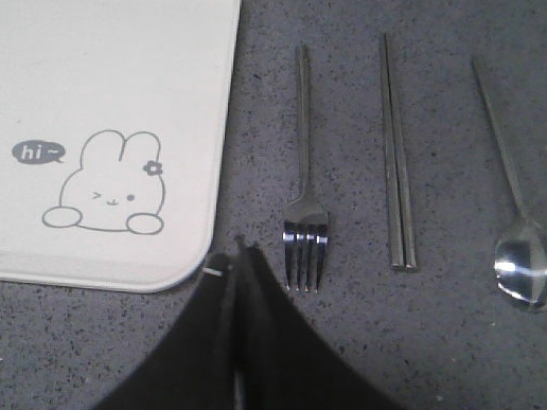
Input: Give the horizontal offset in the image from the fingertips to the spoon at 529,266. (Unit: cm)
Output: right by 15.7 cm
Input: Is the fork at 305,227 inside 8 cm of the manipulator's finger tips? Write 1 for yes and 0 for no.
Output: 0
Input: Quick check: fingertips to the spoon at 529,266, along the approach axis, how far? (Unit: cm)
Output: approximately 14.4 cm
